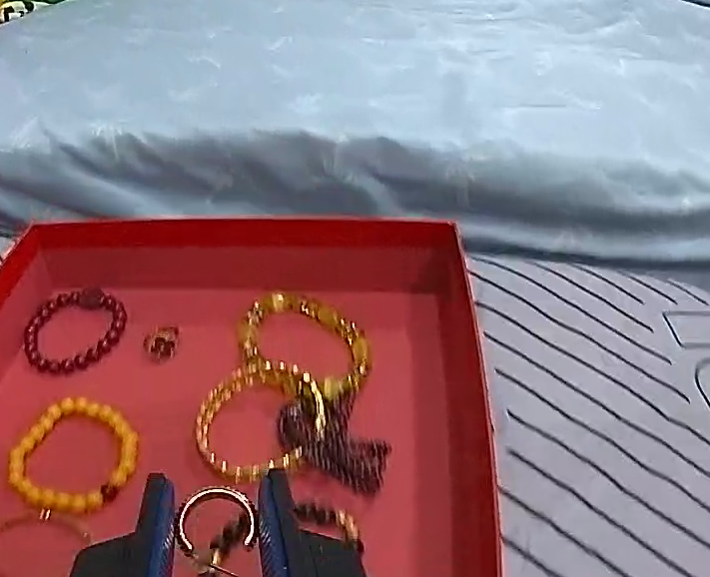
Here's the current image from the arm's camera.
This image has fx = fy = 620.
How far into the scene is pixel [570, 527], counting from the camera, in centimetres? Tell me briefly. Approximately 23.4 cm.
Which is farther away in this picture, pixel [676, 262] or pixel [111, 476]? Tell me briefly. Pixel [676, 262].
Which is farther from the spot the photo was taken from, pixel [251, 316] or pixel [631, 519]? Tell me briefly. Farther: pixel [251, 316]
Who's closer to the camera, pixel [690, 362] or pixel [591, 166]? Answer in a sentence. That would be pixel [690, 362].
